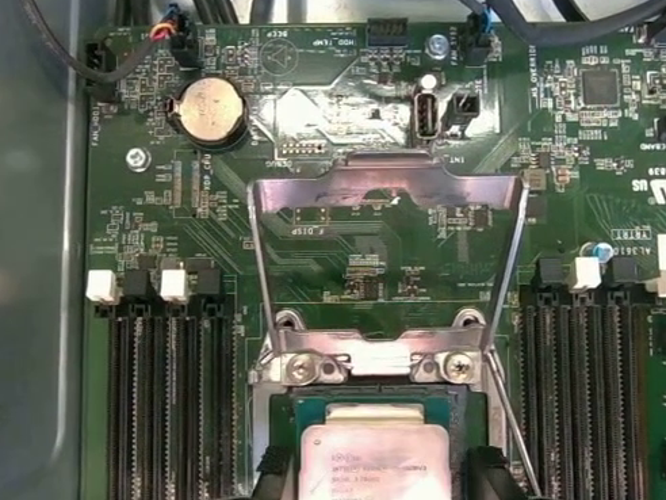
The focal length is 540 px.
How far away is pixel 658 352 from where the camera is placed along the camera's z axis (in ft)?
0.483

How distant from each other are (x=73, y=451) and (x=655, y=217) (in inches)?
7.52

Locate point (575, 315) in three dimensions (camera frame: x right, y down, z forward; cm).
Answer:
(7.3, 1.9, 15.8)

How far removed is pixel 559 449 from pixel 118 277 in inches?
5.62

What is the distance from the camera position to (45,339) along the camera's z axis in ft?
0.492

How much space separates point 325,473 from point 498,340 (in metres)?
0.064

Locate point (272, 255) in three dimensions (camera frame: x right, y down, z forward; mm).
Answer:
(-18, 2, 166)

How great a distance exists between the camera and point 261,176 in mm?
169

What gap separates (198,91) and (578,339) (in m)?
0.138

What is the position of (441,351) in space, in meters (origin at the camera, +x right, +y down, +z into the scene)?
(0.032, 0.030, 0.157)

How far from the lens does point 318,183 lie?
165mm

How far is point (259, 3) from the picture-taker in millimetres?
189

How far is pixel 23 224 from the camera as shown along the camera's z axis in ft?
0.464

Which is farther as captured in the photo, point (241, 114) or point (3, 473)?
point (241, 114)

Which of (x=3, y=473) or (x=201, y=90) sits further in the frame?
(x=201, y=90)

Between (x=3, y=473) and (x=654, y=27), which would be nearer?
(x=3, y=473)

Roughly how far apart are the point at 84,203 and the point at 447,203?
11.3cm

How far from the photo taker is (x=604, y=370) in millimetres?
157

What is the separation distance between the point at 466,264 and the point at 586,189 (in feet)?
0.148

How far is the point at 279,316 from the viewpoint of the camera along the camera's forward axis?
0.164m

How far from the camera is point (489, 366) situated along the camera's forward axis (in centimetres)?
15.9
